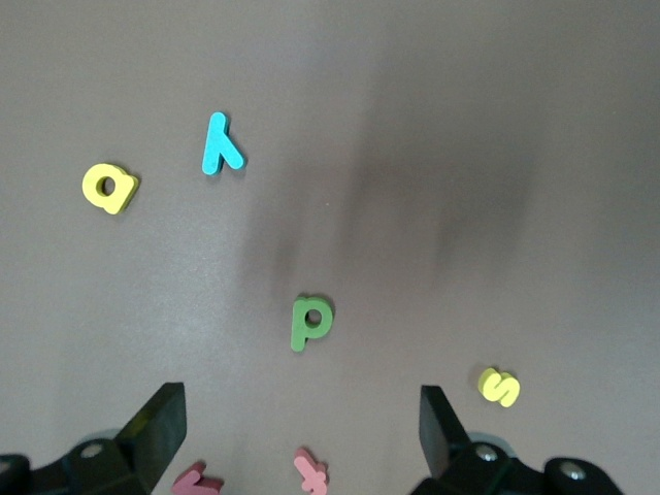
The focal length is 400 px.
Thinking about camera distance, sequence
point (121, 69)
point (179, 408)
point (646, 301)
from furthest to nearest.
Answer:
1. point (646, 301)
2. point (121, 69)
3. point (179, 408)

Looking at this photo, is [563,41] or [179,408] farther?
[563,41]

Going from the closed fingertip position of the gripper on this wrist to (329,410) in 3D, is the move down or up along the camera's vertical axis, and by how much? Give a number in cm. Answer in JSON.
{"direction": "down", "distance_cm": 4.5}

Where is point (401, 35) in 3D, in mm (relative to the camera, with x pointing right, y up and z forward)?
(40, 125, 232)

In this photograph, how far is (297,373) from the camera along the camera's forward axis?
0.829 ft

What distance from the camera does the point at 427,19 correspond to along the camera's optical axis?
23.1cm

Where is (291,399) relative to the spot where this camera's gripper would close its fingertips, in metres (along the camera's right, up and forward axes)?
(-0.016, -0.037, 0.091)

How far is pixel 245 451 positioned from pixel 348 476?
0.229 ft

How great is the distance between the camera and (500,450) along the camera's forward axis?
0.343ft

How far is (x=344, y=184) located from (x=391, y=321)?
9.1 centimetres

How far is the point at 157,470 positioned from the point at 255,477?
15.6cm

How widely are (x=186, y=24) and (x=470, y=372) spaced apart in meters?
0.273

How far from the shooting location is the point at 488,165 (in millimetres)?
244

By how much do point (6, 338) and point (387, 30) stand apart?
292 millimetres

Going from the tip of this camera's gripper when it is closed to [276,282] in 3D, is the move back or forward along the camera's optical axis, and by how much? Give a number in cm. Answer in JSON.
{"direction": "forward", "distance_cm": 8.1}

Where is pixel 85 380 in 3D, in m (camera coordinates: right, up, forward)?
(-0.153, -0.081, 0.245)

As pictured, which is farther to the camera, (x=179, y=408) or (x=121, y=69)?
(x=121, y=69)

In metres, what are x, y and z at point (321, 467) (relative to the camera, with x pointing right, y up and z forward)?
(-0.007, -0.142, 0.258)

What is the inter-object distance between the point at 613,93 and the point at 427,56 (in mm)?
119

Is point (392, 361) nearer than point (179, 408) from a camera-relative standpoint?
No

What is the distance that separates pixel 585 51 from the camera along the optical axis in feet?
0.784

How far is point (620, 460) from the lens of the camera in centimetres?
27.6

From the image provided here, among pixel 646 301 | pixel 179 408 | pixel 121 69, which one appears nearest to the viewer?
pixel 179 408

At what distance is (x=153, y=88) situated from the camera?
0.744 feet

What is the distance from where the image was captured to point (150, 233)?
236mm

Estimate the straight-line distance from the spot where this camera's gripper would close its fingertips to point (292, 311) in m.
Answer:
0.087

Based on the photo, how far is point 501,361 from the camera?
10.27 inches
